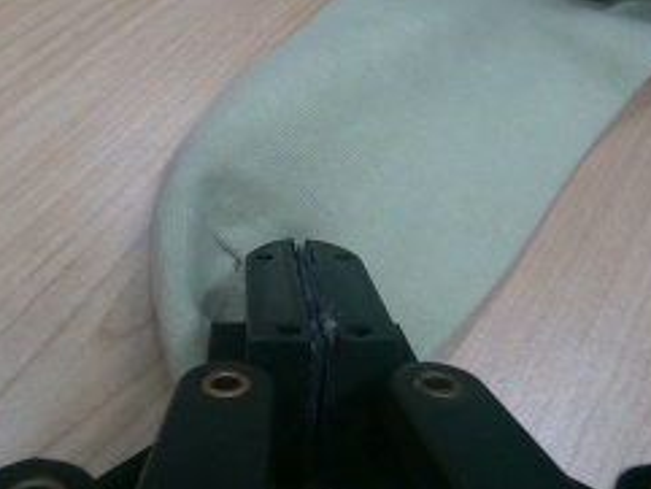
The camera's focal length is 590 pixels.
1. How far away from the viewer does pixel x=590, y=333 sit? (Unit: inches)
5.1
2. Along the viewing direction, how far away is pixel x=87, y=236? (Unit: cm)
11.3
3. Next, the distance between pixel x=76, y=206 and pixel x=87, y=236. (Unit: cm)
0.7
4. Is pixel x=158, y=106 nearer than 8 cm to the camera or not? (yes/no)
no
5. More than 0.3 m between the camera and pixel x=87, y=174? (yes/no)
no
